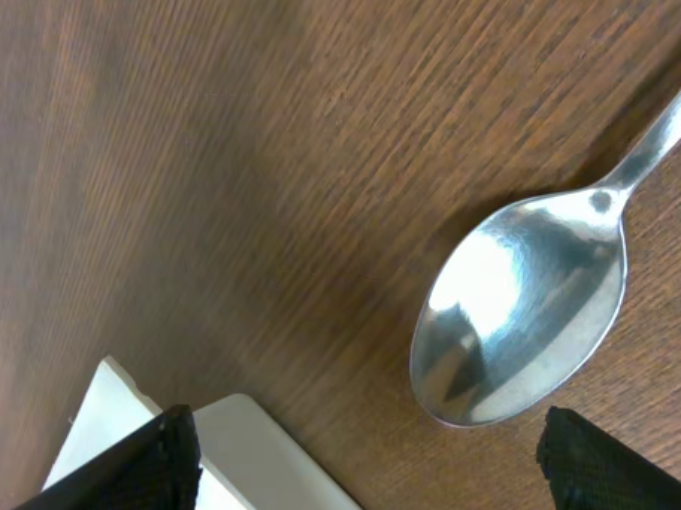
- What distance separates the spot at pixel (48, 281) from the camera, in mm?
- 235 mm
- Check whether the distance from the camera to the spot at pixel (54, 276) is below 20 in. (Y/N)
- Y
